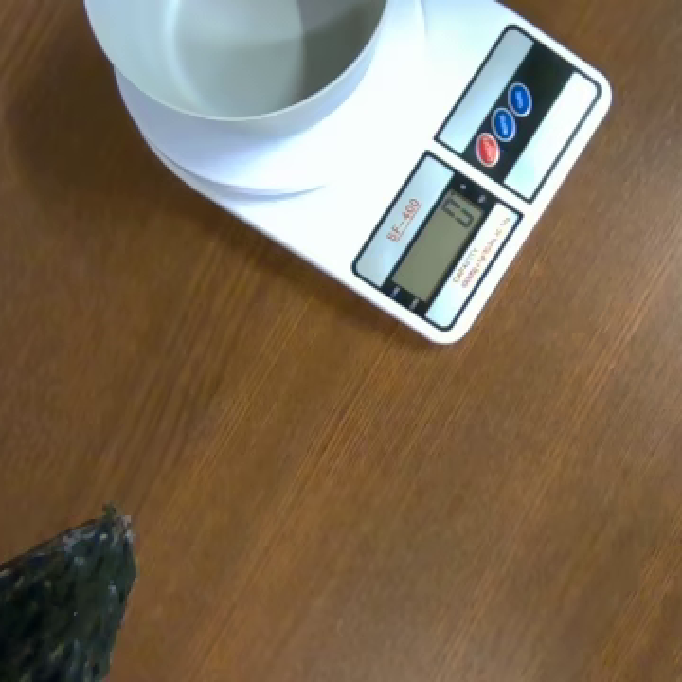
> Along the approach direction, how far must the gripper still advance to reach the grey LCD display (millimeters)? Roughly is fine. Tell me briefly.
214 mm more.
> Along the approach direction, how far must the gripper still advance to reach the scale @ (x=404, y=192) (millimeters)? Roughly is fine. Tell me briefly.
220 mm in the pointing direction.
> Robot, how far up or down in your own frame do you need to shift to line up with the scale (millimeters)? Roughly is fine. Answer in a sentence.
That's 8 mm up, gripper frame.
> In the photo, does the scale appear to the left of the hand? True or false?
True.
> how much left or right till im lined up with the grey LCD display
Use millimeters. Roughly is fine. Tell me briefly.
9 mm right.
